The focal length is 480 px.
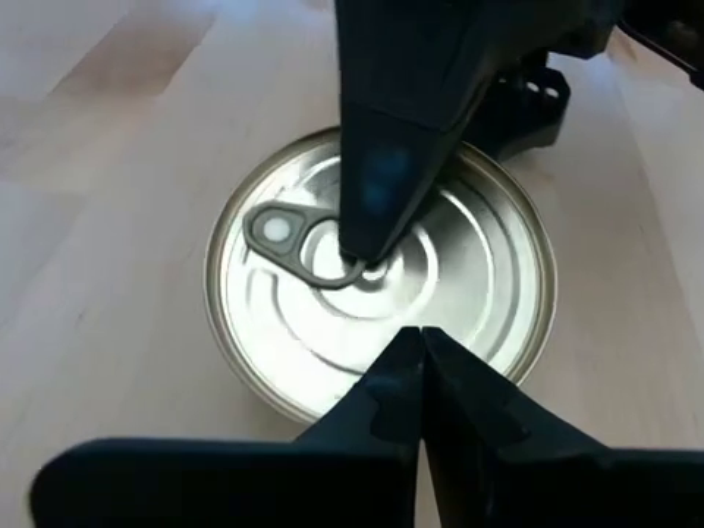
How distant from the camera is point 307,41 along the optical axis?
218mm

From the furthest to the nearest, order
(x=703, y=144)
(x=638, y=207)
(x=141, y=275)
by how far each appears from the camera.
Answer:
(x=703, y=144) > (x=638, y=207) > (x=141, y=275)

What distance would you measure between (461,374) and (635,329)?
9.5cm

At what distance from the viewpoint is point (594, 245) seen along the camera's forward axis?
160 mm

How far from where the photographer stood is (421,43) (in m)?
0.102

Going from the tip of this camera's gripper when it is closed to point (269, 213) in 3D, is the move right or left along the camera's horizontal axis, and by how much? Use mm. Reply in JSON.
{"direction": "left", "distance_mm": 36}

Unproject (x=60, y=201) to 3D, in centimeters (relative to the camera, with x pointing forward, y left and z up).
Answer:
(16.0, 9.6, 2.1)

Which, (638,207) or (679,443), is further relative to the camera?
(638,207)

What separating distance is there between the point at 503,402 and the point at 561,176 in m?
0.136

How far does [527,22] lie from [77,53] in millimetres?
188

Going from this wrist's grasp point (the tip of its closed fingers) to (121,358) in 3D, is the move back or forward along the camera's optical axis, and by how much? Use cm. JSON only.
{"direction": "forward", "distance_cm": 2.3}

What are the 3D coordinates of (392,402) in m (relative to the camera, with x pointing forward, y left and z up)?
(0.067, -0.006, -0.020)

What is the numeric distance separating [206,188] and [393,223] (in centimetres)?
8.1

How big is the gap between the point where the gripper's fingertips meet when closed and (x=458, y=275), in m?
0.024

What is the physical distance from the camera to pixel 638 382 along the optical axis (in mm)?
133

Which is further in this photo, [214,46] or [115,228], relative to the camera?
[214,46]

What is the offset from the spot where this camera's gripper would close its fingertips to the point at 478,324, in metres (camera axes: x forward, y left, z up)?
(0.006, -0.016, 0.005)

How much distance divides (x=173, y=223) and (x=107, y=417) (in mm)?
63

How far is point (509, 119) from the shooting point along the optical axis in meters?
0.164

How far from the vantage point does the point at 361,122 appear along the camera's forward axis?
4.39 inches

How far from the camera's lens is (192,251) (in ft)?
0.498

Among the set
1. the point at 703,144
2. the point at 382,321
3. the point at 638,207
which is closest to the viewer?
the point at 382,321

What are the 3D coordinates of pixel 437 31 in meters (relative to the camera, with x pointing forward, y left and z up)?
(0.100, -0.018, 0.049)

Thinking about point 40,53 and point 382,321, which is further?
point 40,53

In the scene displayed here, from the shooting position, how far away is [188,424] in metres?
0.123

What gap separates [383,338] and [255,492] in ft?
0.260

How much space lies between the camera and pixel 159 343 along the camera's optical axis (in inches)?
5.29
